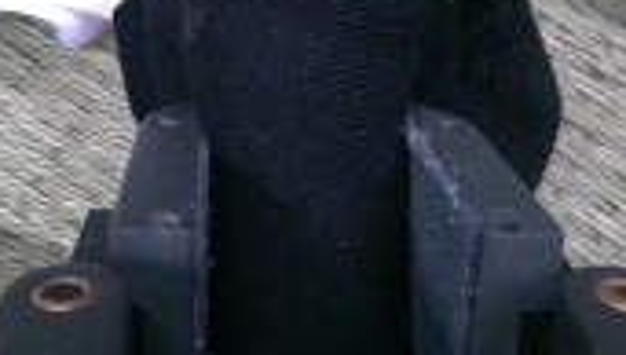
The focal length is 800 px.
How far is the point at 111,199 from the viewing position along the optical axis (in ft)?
0.86

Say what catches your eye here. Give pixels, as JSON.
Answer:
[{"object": "rolled black sock", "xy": [309, 140]}]

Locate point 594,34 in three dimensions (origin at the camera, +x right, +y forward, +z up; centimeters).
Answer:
(9.6, 28.0, 4.9)

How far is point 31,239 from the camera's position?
26.2 centimetres

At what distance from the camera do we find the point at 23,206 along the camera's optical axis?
10.28 inches

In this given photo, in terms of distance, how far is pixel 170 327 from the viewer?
73mm

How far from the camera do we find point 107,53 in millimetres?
262

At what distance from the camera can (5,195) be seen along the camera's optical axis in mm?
261

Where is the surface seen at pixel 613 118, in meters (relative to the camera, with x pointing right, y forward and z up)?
(0.102, 0.282, 0.021)

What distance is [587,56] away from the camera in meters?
0.28

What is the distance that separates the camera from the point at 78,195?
26.3 cm
